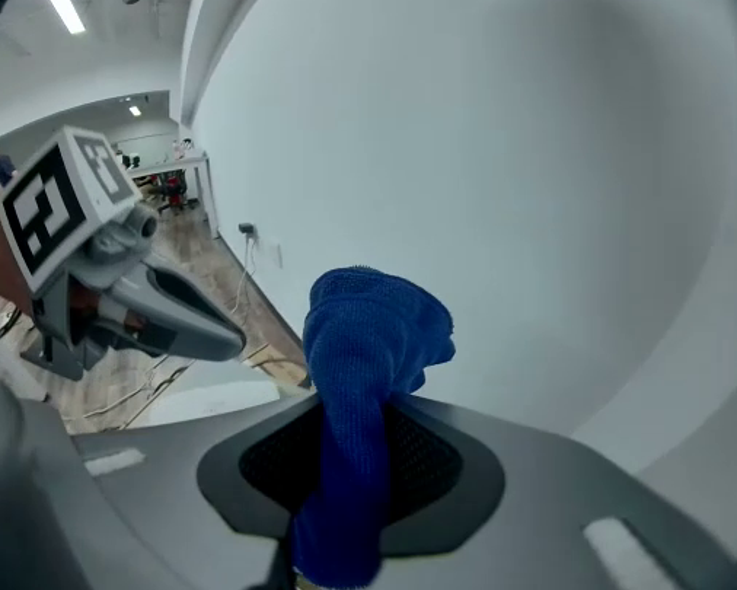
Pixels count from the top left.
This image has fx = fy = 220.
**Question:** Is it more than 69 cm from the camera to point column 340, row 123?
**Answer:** no

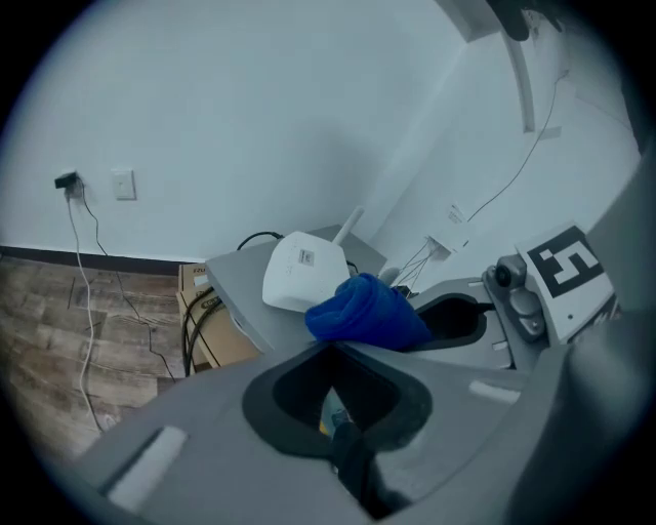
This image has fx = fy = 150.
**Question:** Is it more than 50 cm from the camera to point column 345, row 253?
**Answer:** no

